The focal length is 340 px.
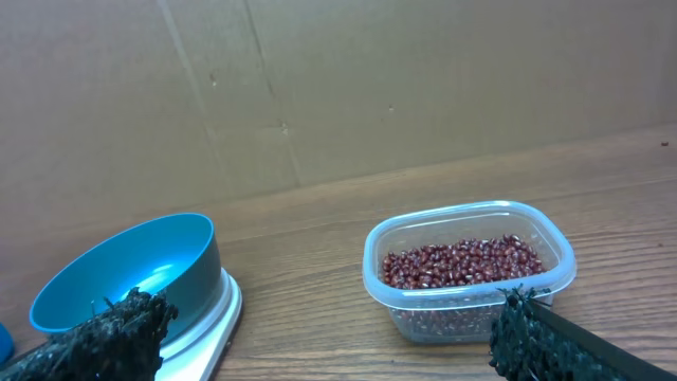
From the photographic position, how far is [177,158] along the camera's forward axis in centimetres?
66.3

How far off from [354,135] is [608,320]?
1.409ft

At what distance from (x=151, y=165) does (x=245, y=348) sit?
0.484 m

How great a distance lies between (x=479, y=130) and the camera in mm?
576

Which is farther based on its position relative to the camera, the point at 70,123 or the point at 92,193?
the point at 92,193

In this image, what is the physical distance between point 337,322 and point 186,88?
19.11 inches

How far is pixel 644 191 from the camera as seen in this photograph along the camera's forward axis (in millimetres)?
404

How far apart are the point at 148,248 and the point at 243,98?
306 mm

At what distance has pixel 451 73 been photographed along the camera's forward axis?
0.543 m

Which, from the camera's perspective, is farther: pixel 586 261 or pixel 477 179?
pixel 477 179

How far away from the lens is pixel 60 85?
62.6cm

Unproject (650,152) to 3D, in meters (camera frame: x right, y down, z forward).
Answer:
(0.438, -0.050, 0.474)

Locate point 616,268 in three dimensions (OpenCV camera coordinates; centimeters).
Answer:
(25.9, 7.3, 31.3)

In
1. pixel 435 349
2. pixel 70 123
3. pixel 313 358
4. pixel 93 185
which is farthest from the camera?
pixel 93 185

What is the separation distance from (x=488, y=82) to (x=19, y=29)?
79.9 centimetres

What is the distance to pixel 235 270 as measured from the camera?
460 millimetres

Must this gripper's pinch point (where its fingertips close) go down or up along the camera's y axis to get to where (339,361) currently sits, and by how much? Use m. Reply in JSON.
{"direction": "down", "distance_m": 0.115}

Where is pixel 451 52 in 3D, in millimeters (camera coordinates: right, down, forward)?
(179, -211, 531)

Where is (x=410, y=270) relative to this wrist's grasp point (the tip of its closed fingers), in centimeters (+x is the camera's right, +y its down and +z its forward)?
(6.8, 3.9, 21.6)

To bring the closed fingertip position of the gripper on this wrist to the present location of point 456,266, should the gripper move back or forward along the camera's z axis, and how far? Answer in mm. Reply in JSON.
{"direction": "forward", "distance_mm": 201}

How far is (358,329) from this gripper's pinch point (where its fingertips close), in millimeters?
249

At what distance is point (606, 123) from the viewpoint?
1.796 feet

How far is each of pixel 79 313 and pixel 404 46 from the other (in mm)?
540

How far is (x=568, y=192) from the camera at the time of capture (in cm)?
43.8

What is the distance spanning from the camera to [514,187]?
0.476 metres

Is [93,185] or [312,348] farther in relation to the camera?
[93,185]

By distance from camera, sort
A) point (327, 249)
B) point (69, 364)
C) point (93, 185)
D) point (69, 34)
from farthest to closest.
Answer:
point (93, 185)
point (69, 34)
point (327, 249)
point (69, 364)
